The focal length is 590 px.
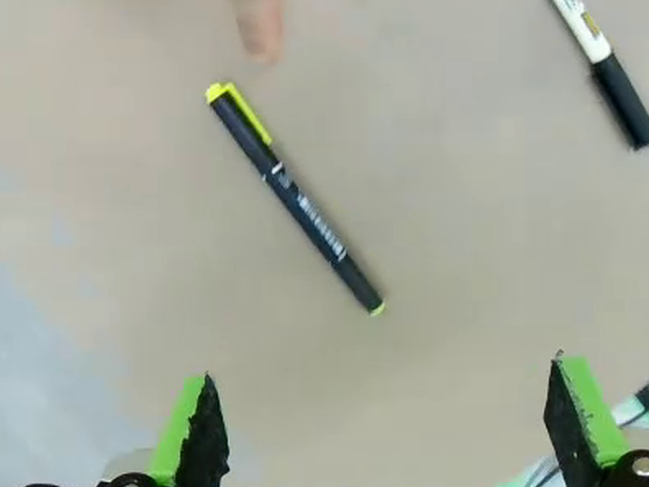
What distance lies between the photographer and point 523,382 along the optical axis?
1.006ft

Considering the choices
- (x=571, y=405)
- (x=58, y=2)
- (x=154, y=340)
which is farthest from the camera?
(x=154, y=340)

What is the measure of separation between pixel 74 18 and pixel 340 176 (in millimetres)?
154

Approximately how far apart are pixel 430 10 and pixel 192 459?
0.708 feet

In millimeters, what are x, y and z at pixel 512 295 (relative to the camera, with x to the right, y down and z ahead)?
(95, 28, 291)

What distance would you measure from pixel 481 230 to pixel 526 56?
3.41 inches

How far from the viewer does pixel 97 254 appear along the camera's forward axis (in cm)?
29.5

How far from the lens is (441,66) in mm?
259

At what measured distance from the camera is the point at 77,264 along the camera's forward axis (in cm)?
29.8

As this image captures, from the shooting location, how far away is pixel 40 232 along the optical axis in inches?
11.58

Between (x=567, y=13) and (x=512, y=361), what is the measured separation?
0.180 meters

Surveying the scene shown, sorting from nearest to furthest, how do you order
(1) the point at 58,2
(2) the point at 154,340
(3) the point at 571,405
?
(3) the point at 571,405 < (1) the point at 58,2 < (2) the point at 154,340

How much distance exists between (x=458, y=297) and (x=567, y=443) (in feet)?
0.583

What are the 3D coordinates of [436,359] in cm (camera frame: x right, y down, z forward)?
(5.8, 6.2, 30.4)

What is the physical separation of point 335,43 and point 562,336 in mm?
192

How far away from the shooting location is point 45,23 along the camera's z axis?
26.1 centimetres

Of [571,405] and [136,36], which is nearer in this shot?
[571,405]

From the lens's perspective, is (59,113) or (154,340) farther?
(154,340)

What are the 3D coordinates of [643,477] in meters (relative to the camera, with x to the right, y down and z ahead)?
(0.054, 0.041, 0.086)

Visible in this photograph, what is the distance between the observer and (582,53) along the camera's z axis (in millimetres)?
253

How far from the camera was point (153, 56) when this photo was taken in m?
0.264

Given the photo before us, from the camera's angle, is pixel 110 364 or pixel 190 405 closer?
pixel 190 405

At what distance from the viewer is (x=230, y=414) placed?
320 millimetres
